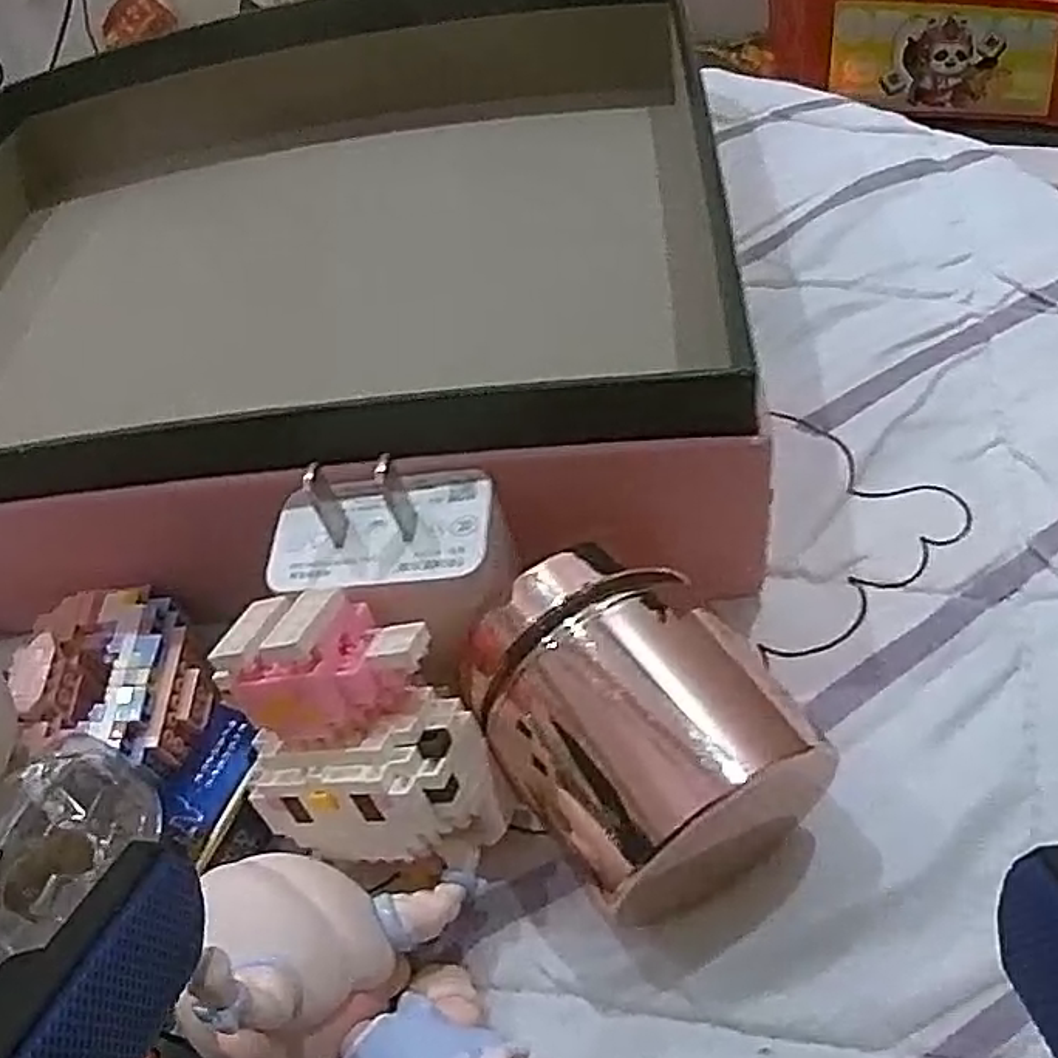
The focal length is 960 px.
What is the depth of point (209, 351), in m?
0.257
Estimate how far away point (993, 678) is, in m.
0.178
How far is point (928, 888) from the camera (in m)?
0.155
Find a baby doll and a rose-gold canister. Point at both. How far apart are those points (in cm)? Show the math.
Baby doll: pixel (299, 993), depth ≈ 12.8 cm
Rose-gold canister: pixel (642, 727), depth ≈ 14.0 cm
Offset in the image plane ≈ 6.5 cm
Depth offset = 14.0 − 12.8 = 1.2 cm
Distance = √(offset in the image plane² + depth offset²) = √(6.5² + 1.2²) = 6.6 cm
